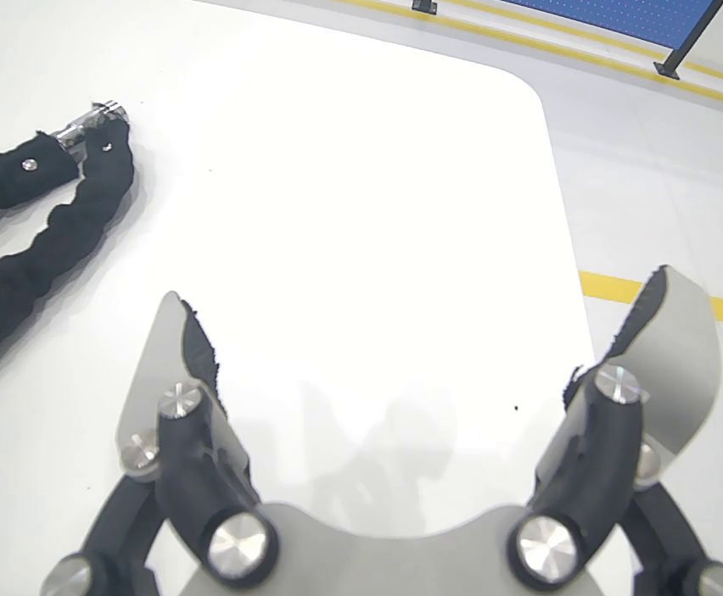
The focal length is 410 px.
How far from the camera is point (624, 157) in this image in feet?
5.05

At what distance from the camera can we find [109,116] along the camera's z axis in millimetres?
279

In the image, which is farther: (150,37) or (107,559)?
(150,37)

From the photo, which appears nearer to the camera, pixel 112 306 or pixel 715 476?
pixel 112 306

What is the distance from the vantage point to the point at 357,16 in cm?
189.4

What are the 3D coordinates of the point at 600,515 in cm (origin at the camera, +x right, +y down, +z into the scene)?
(3.7, 3.4, 6.0)

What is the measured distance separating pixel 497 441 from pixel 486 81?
1.124 ft

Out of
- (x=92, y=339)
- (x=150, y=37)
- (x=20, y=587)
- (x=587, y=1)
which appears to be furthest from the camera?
(x=587, y=1)

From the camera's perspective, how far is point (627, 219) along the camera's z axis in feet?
4.47

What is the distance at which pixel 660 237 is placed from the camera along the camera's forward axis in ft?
4.36

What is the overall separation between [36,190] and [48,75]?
5.32 inches

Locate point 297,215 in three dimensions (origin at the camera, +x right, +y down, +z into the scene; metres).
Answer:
(-0.042, -0.055, 0.275)

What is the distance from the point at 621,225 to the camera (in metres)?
1.35

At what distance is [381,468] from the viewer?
0.20m

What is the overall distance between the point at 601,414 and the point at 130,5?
19.92 inches

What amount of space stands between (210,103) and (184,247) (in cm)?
14.1

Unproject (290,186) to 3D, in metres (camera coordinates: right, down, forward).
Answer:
(-0.049, -0.079, 0.288)

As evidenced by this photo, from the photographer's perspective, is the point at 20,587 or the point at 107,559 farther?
the point at 20,587

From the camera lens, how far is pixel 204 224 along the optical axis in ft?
0.86

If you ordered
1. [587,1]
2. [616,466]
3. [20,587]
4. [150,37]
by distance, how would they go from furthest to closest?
1. [587,1]
2. [150,37]
3. [20,587]
4. [616,466]

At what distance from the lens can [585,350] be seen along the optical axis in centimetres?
24.4

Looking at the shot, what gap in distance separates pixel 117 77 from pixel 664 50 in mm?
2743

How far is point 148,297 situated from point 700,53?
2864 mm
